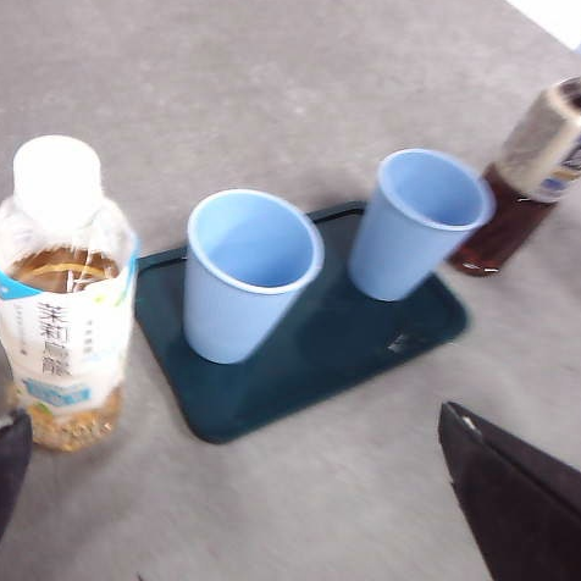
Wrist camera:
First claim: the blue cup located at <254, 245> is not nearer the camera than the white cap located at <59, 193>. Second claim: the white cap located at <59, 193> is not nearer the camera than the blue cup. Which is accurate, the first claim or the second claim?
the first claim
If I poke the bottle located at <571, 122> on its left side, will it slide toward the centre of the photo?
no
Suppose the white cap located at <59, 193> were placed in the bottle located at <571, 122>'s spot. Would it appear larger in the camera image than it does now?
no
To drag the bottle located at <571, 122> away from the white cap located at <59, 193>, should I pull it rightward in the picture?
yes
Which side of the blue cup is the white cap located at <59, 193> on, left or right?
left
